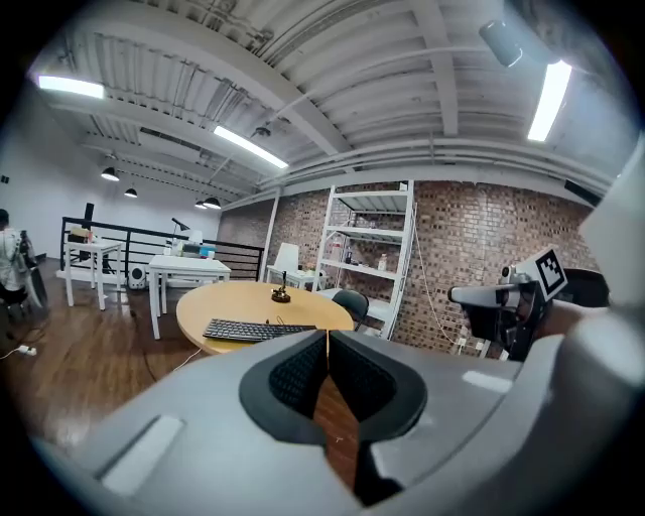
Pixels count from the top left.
the spot at x=260, y=142-the spot at x=438, y=217 closer to camera:
The spot at x=438, y=217
distance camera to the spot at x=314, y=291:
1.88 m
straight-line distance the spot at x=246, y=140 to the spot at x=374, y=248:
2.33 m
Euclidean distance the spot at x=314, y=291 to the spot at x=260, y=142:
2.90 m
depth of the spot at x=368, y=174:
2.29 m
the spot at x=246, y=140 observed depth:
1.59 m
the spot at x=374, y=248 distance to camera:
2.16 m
